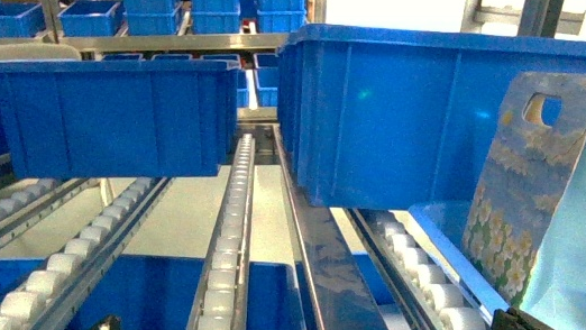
| claw tip to the roller lanes located at [222, 273] distance | 28.7 centimeters |
| the flower gift bag located at [543, 211] approach depth from the fingertips | 16.1 centimeters |
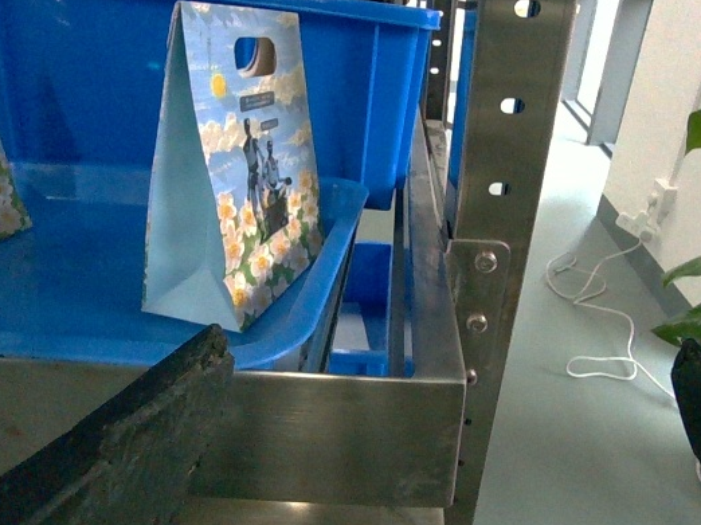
| claw tip to the bag located at [232, 177] distance | 19.5 centimeters |
